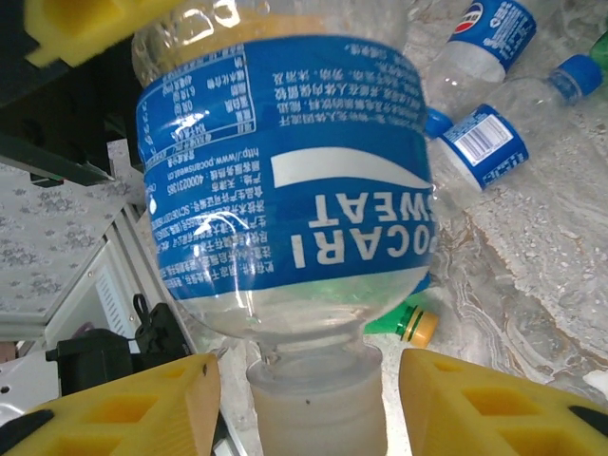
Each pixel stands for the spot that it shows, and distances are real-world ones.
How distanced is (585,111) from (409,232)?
1.007ft

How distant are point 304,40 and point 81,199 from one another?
24.31 inches

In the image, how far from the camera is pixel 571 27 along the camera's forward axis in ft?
1.01

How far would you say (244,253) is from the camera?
6.8cm

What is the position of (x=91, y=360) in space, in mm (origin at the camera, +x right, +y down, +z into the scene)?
(-202, 125, 347)

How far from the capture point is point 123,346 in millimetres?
374

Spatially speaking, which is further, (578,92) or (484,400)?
(578,92)

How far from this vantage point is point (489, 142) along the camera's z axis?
0.889ft

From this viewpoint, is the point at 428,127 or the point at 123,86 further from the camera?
the point at 428,127

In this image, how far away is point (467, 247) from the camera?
31.4cm

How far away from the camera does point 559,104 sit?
0.27 m

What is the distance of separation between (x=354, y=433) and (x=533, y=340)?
252 millimetres

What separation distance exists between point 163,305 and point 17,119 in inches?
17.69

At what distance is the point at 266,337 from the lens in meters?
0.08

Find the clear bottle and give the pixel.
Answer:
(284, 181)

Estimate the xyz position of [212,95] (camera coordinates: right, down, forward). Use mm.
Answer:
(-17, -25, 69)

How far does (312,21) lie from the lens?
0.07 meters

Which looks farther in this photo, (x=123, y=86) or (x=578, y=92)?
(x=578, y=92)
